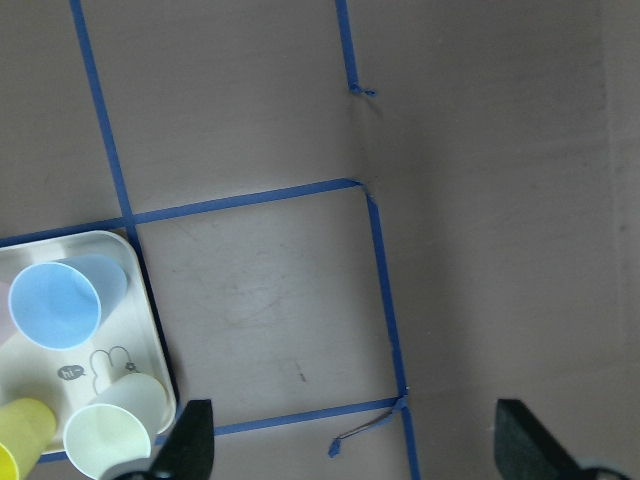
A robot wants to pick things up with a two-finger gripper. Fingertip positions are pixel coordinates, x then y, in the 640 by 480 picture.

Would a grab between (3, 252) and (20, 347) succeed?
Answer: No

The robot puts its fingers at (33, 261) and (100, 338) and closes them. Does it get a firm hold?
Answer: Yes

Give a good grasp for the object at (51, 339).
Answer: [[42, 254], [100, 337]]

